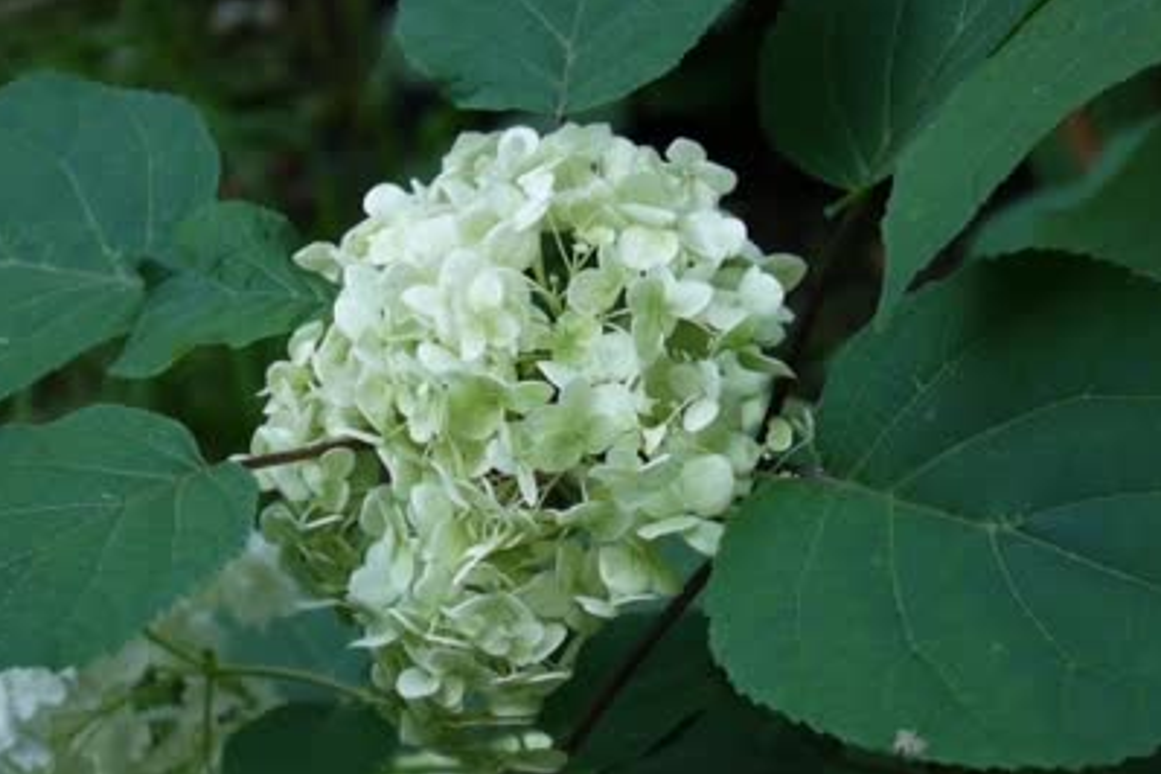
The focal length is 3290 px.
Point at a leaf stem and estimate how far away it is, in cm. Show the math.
Location: (824, 274)
Edges: (787, 362), (862, 193)
Apparent size = sqrt((862 - 787)^2 + (362 - 193)^2) = 185 px
Real size ≈ 4.1 cm
Distance = focal length * real size / apparent size = 3290 * 4.1 / 185 = 72.9 cm
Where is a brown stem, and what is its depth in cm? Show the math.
Location: (298, 452)
Edges: (234, 461), (365, 443)
Apparent size = sqrt((365 - 234)^2 + (461 - 443)^2) = 132 px
Real size ≈ 2.8 cm
Distance = focal length * real size / apparent size = 3290 * 2.8 / 132 = 69.8 cm
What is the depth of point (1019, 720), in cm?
61.6
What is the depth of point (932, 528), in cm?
65.7
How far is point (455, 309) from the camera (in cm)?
67.6
